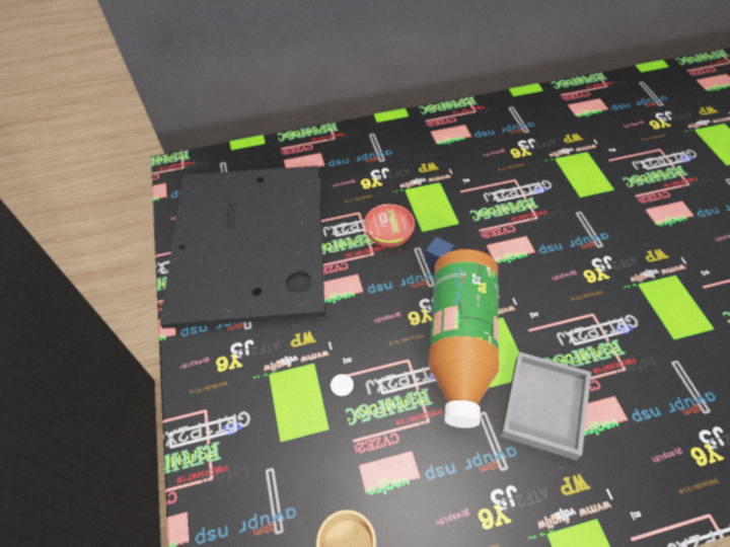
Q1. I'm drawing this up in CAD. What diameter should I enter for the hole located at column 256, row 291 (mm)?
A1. 11 millimetres

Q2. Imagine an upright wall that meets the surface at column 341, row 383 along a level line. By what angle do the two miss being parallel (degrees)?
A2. 90°

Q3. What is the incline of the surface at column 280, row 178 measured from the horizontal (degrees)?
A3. 0°

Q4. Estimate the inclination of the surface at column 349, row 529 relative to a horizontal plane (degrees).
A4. 0°

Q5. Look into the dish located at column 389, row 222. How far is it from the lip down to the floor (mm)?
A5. 11 millimetres

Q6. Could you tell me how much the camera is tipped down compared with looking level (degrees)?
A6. 55°

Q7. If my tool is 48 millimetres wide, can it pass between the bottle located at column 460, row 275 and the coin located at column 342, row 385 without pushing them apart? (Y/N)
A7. Y

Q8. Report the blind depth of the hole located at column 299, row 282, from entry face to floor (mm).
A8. 9 millimetres

